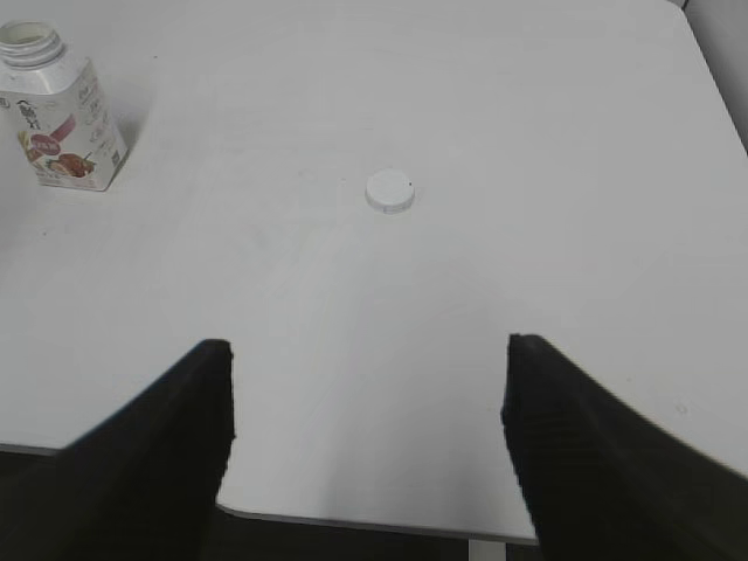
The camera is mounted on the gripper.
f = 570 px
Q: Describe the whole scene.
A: A mostly bare white table fills the view, with an uncapped white bottle printed with a food picture at the upper left and a small round white cap nearer the middle. Two dark, blurry gripper fingers reach in from the bottom corners. Beyond the table's near edge, it is dark.
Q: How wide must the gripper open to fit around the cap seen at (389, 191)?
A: approx. 40mm
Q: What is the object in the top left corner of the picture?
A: An open white bottle
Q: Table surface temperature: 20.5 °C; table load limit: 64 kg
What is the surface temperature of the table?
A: The table's surface temperature is 20.5 °C.
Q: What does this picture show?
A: A white tabletop with an open printed bottle and a round white cap on it, seen between two dark gripper fingers.
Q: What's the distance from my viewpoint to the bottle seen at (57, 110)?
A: approx. 401mm
